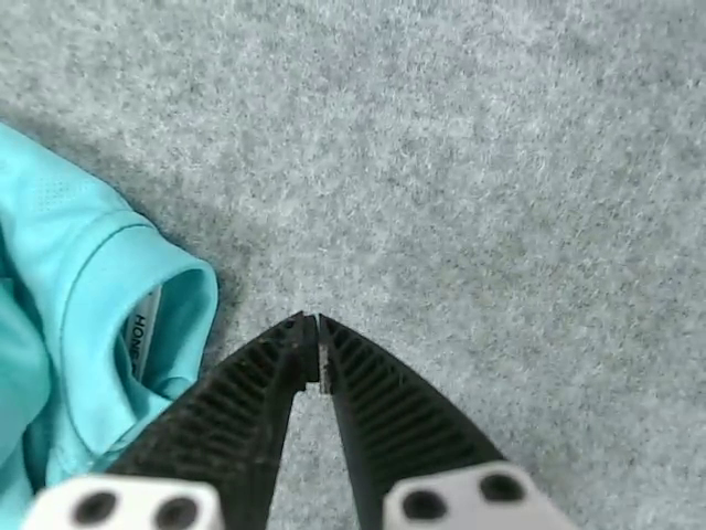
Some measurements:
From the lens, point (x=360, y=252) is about 6.4 inches away.
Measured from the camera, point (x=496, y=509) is 2.8 inches away.
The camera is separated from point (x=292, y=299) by 6.4 inches.
